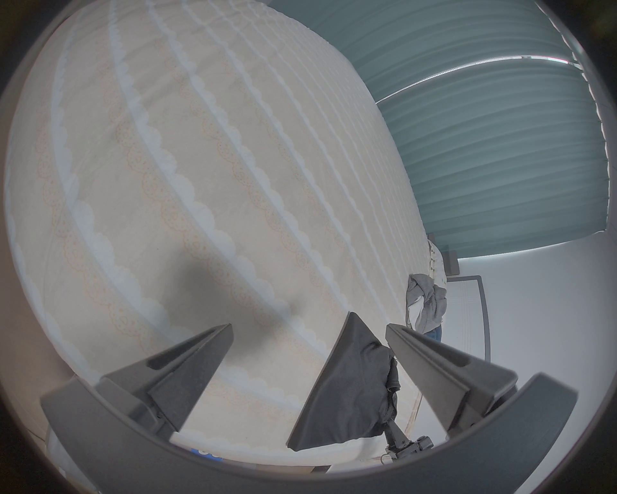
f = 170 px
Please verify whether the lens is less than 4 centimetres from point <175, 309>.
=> No.
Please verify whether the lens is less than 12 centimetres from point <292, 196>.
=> No.
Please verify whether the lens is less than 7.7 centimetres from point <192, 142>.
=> No.
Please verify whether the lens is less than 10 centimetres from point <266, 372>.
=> No.
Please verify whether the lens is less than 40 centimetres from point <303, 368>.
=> Yes.
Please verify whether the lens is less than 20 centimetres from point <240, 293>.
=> Yes.
